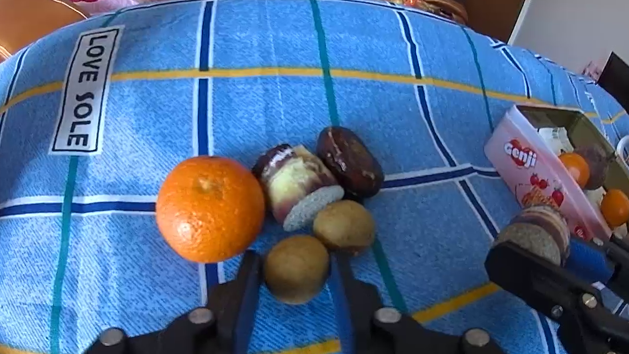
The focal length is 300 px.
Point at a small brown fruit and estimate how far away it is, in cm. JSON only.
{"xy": [297, 269], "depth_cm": 10.6}
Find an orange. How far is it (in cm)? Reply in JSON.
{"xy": [208, 208], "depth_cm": 10.6}
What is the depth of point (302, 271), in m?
0.106
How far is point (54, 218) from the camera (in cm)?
11.7
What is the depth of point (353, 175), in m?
0.140
